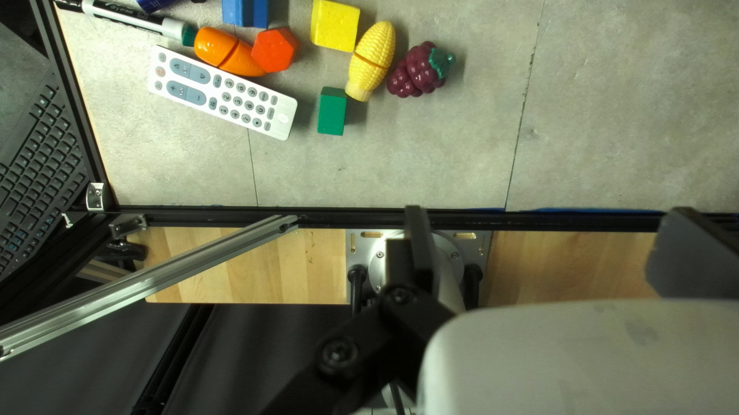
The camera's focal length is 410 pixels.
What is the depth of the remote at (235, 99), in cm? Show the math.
Physical size: about 14.9 cm
Edge pixels: (150, 67), (292, 121)
Size in the image = sqrt((292 - 150)^2 + (121 - 67)^2) = 152 px
Distance = focal length * physical size / size in the image = 410 * 14.9 / 152 = 40.2 cm
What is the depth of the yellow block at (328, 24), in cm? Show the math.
Physical size: about 4.5 cm
Edge pixels: (311, 22), (356, 28)
Size in the image = sqrt((356 - 311)^2 + (28 - 22)^2) = 45 px
Distance = focal length * physical size / size in the image = 410 * 4.5 / 45 = 41.0 cm
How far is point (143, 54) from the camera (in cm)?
42.5
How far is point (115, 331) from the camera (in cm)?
108.1
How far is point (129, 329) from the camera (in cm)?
108.5
